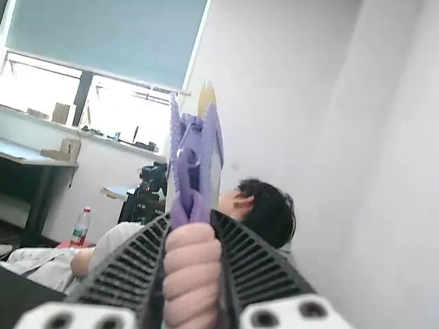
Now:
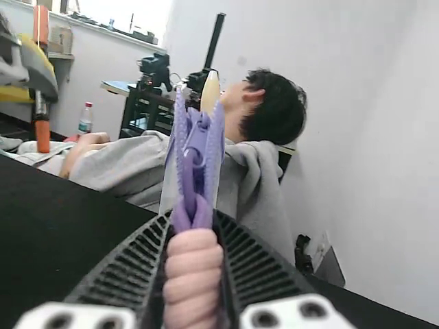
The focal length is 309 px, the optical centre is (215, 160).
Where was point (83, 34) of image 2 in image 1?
[90, 144]
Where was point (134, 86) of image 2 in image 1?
[133, 192]
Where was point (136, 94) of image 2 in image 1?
[134, 200]
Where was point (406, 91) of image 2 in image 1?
[391, 196]
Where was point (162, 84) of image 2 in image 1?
[160, 189]
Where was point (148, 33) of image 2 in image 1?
[150, 143]
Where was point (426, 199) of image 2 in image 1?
[428, 306]
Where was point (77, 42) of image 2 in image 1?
[83, 152]
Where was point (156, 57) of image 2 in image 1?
[155, 166]
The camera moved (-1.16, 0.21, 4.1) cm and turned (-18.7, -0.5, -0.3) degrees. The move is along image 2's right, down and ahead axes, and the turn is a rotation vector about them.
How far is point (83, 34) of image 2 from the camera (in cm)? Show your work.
Match in image 1: (90, 144)
Lens distortion: small
With the camera's turn undone = (90, 144) rotated by (18.7, 0.5, 0.3) degrees = (84, 37)
Disparity in y = 37 − 34 = 3 px, too small to triangulate
Depth by eye ≈ 200.1 cm
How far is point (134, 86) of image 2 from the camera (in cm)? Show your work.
Match in image 1: (133, 192)
Lens distortion: small
With the camera's turn undone = (133, 192) rotated by (18.7, 0.5, 0.3) degrees = (134, 89)
Disparity in y = 89 − 86 = 3 px, too small to triangulate
Depth by eye ≈ 122.8 cm
